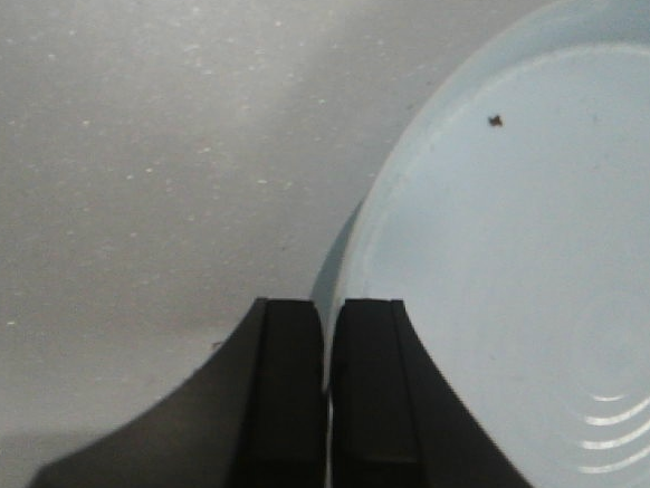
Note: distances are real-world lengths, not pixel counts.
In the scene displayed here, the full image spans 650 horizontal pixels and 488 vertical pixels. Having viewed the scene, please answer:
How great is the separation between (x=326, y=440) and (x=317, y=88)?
90 mm

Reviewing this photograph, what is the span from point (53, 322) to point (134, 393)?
0.085 feet

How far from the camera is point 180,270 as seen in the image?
0.451ft

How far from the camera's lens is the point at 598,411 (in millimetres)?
164

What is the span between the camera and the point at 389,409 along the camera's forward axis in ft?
0.267

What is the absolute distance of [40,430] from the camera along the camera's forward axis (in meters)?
0.133

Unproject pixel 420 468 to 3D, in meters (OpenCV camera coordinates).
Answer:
(0.012, 0.028, 0.071)

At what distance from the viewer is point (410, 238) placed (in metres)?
0.143

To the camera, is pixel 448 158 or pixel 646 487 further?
pixel 646 487

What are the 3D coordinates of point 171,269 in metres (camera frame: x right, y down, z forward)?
(-0.038, 0.006, 0.137)

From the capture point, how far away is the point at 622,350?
0.538 ft

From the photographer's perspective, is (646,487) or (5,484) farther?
(646,487)

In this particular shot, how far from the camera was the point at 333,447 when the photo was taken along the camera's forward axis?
8.3 centimetres

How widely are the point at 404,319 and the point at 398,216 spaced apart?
4.1cm

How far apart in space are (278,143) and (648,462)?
0.475 ft

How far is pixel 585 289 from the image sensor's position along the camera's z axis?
0.159 meters

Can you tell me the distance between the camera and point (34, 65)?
12.5 centimetres

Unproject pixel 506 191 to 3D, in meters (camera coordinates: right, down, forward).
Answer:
(0.050, -0.014, 0.149)

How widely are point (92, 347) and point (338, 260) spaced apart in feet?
0.211
